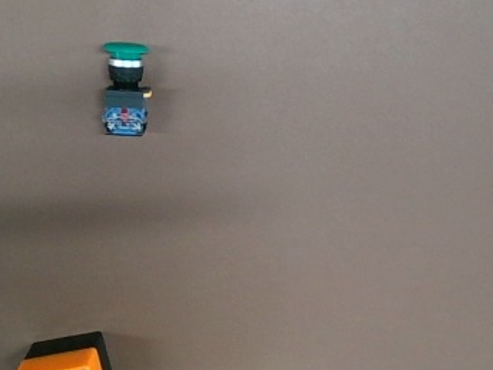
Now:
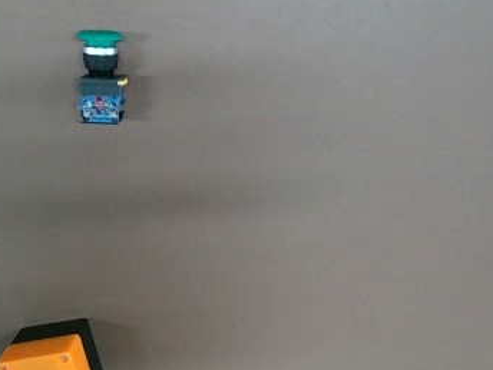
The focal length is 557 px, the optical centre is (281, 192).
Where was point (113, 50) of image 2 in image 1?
[139, 63]
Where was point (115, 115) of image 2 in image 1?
[139, 127]
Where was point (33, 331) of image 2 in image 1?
[46, 346]
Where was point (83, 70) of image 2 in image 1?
[108, 82]
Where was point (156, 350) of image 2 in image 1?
[170, 362]
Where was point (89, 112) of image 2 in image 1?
[114, 124]
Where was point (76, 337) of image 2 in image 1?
[93, 351]
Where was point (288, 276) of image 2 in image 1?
[303, 285]
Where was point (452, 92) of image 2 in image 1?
[463, 107]
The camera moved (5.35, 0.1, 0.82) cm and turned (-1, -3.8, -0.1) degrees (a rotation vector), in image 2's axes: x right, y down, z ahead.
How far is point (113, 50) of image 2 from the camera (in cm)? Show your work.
Same point in image 1: (139, 63)
Lens distortion: small
With the camera's turn undone = (139, 63) rotated by (1, 3.8, 0.1) degrees = (177, 54)
Parallax in x = 177 - 113 = 64 px
Pixels from centre = 177 - 281 = -104 px
Depth = (focal length × move right - pixels from centre × move ahead) / parallax = (557 × 5.35 - (-104) × 0.82) / 64 = (2979.95 - (-85.28)) / 64 = 3065.23 / 64 = 47.9 cm
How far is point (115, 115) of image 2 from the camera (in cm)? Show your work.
Same point in image 1: (139, 127)
Lens distortion: small
With the camera's turn undone = (139, 127) rotated by (1, 3.8, 0.1) degrees = (178, 118)
Parallax in x = 178 - 115 = 63 px
Pixels from centre = 178 - 281 = -103 px
Depth = (focal length × move right - pixels from centre × move ahead) / parallax = (557 × 5.35 - (-103) × 0.82) / 63 = (2979.95 - (-84.46)) / 63 = 3064.41 / 63 = 48.6 cm
